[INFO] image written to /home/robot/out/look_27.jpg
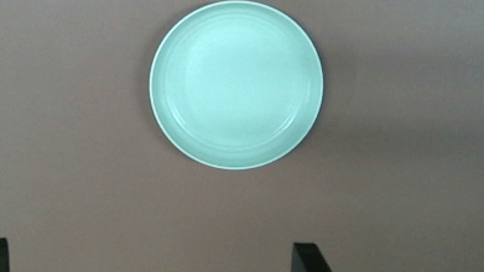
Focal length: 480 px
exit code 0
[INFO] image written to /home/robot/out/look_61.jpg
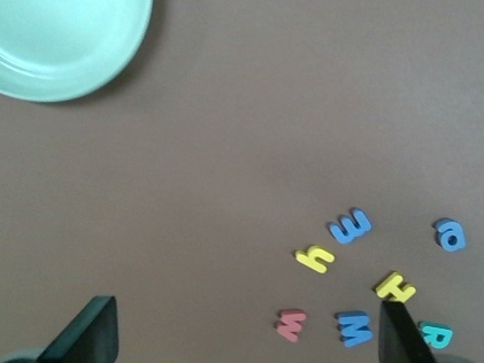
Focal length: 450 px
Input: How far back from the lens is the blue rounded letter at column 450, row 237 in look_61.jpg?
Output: Approx. 45.5 centimetres
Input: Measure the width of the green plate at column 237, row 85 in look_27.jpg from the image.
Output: Approx. 20.0 centimetres
